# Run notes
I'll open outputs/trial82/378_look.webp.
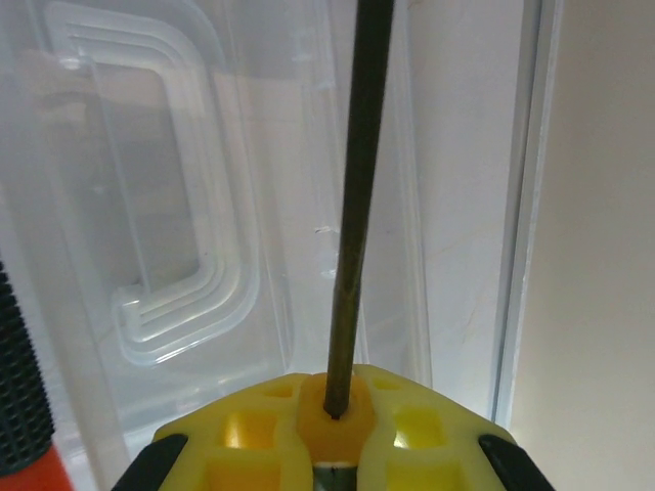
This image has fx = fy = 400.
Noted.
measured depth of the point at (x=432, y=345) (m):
0.255
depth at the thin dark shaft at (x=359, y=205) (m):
0.062
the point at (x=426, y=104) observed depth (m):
0.220
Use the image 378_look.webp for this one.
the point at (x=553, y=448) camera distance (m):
0.332
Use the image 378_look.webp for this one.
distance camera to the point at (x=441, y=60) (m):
0.219
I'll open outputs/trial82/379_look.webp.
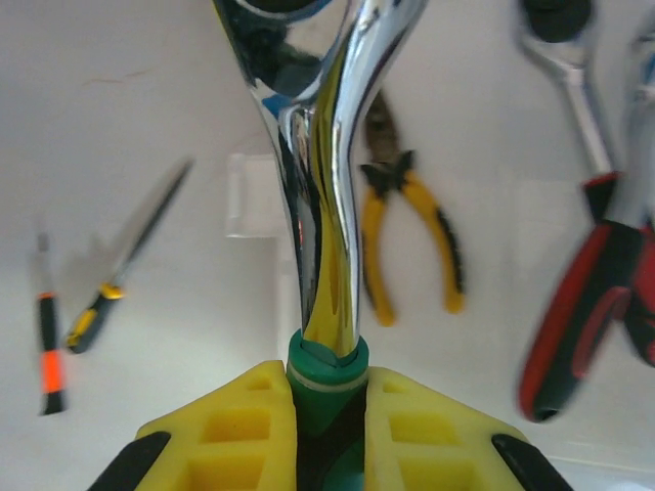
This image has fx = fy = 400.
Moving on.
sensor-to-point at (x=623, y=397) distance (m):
0.202
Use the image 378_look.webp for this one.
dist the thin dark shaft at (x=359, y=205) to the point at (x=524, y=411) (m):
0.362
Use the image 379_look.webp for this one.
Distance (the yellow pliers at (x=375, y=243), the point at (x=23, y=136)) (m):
0.335
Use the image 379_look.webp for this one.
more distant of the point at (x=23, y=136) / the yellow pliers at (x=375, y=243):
point at (x=23, y=136)
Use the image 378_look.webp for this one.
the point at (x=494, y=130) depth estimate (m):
0.244
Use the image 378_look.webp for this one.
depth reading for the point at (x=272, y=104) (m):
0.184
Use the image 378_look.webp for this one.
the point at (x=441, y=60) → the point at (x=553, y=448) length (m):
0.320
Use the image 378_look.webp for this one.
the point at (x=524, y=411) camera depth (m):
0.345
